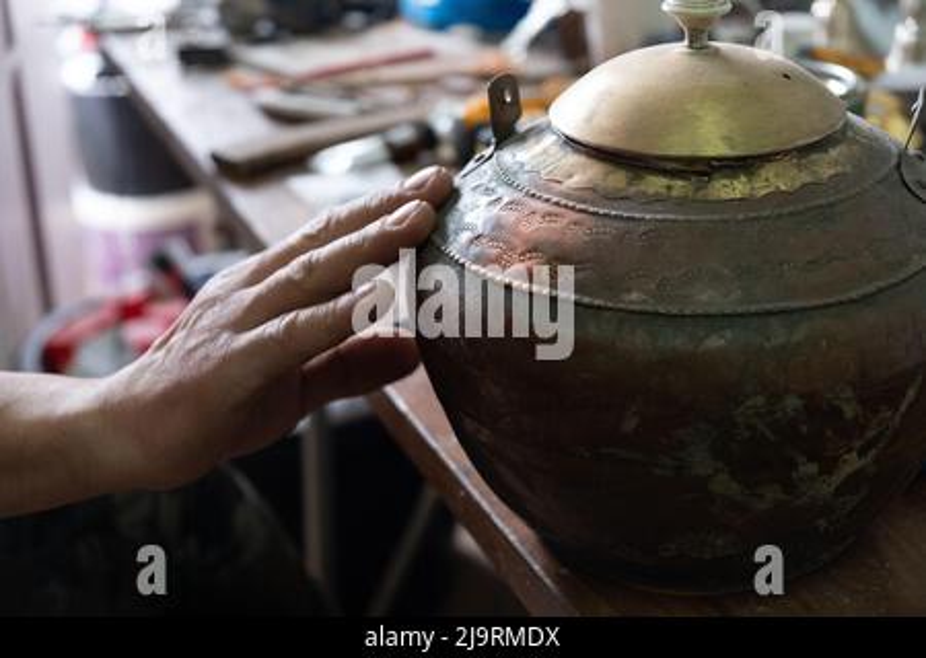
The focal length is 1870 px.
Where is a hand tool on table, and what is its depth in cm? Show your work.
Position in the image: (307, 140)
Edge pixels: (217, 163), (431, 107)
Apparent size = √((431 - 217)² + (163 - 107)²) = 221 px
Actual size ≈ 19.3 cm
Depth = focal length × actual size / apparent size = 1870 × 19.3 / 221 = 163.3 cm
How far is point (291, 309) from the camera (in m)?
1.139
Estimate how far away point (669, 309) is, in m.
1.004
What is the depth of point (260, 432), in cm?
122.6
